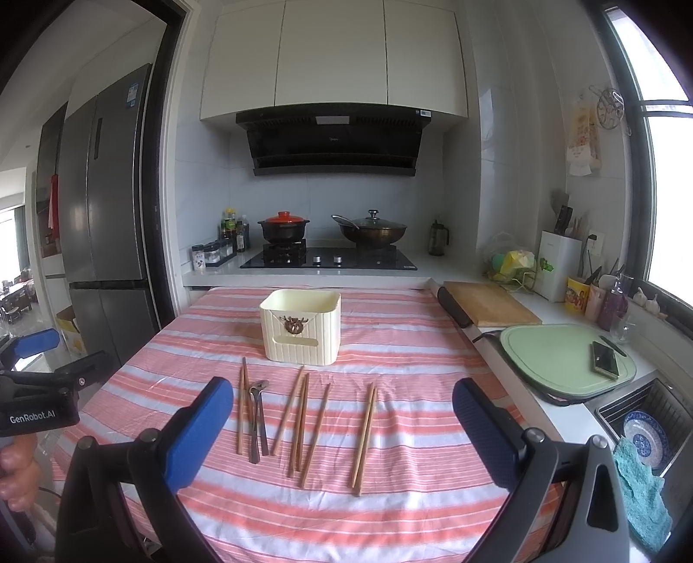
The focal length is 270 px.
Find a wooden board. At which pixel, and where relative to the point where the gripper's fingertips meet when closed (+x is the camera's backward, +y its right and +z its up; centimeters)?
[489,308], offset (-52.5, 40.7, 1.2)

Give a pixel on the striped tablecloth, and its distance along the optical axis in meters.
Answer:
(411, 347), 0.621 meters

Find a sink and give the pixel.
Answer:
[677,409]

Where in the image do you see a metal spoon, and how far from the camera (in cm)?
(258,417), 40.3 cm

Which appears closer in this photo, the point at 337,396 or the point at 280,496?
the point at 280,496

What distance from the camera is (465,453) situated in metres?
0.325

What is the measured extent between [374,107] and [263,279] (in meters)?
0.883

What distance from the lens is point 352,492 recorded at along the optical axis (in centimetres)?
27.8

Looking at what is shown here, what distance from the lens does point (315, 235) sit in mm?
1499

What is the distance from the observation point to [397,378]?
51.4cm

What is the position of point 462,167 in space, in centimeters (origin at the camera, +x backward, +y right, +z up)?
(-107.1, 58.1, 63.2)

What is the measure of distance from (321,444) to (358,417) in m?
0.085

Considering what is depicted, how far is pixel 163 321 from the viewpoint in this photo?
3.288 feet

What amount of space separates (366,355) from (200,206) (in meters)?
1.059

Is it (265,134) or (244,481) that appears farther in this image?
(265,134)

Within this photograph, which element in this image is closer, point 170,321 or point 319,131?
point 170,321

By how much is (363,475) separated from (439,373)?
291 mm

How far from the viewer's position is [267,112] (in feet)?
3.066

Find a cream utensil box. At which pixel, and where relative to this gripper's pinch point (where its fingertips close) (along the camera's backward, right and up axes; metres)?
(300, 324), offset (-0.390, -0.082, -0.013)

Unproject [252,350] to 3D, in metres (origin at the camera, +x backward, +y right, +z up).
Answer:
(-0.597, -0.212, -0.121)

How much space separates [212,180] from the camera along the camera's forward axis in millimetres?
1180

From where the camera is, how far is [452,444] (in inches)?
13.53

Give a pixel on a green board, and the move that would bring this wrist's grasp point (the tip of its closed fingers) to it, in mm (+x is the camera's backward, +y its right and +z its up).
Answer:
(563, 359), offset (-280, 470, -91)
